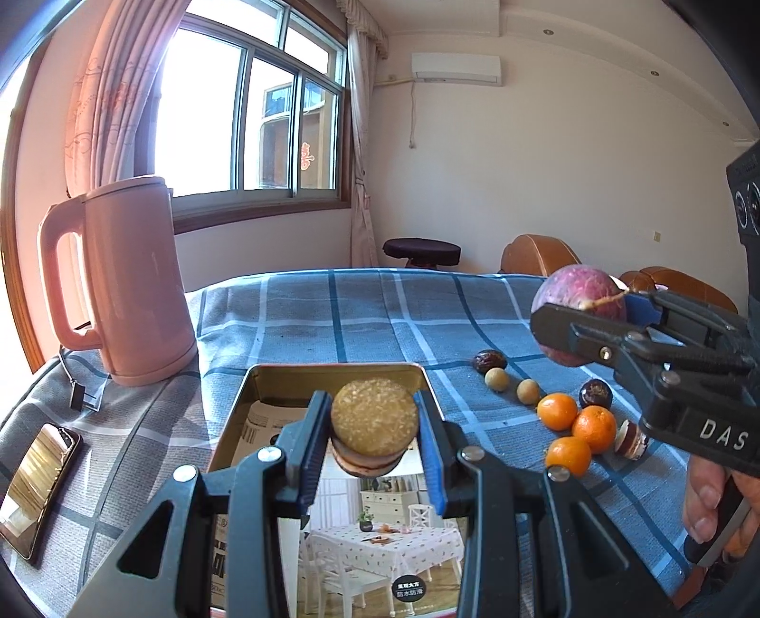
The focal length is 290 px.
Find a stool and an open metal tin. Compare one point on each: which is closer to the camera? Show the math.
Stool: pixel (422, 250), depth ≈ 202.2 cm
Open metal tin: pixel (332, 373), depth ≈ 24.4 cm
Depths: 24.4 < 202.2
Answer: open metal tin
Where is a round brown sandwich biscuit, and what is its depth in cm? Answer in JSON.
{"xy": [375, 424], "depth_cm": 9.9}
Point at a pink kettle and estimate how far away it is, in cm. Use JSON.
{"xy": [126, 281], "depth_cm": 22.5}
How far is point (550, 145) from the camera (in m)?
1.773
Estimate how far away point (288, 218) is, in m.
1.605
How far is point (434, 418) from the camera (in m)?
0.096
